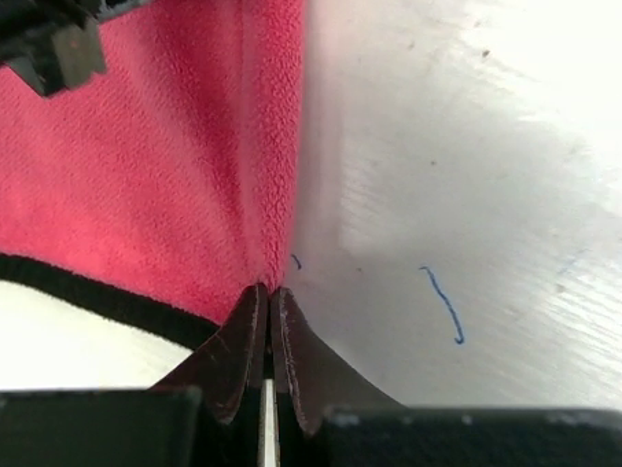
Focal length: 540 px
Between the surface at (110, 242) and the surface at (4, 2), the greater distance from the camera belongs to the surface at (110, 242).
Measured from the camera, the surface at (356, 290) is 15.8 cm away.
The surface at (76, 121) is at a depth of 16.7 cm.
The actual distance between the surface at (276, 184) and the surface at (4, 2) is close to 8.9 cm.
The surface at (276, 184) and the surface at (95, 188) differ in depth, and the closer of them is the surface at (276, 184).
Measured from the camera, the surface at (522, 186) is 13.9 cm away.
